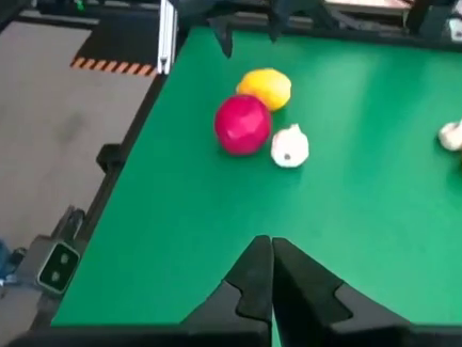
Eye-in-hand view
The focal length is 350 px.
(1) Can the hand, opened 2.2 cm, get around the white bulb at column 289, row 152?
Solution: No.
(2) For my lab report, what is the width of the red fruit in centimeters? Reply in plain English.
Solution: Measured across, the red fruit comes to 6.3 cm.
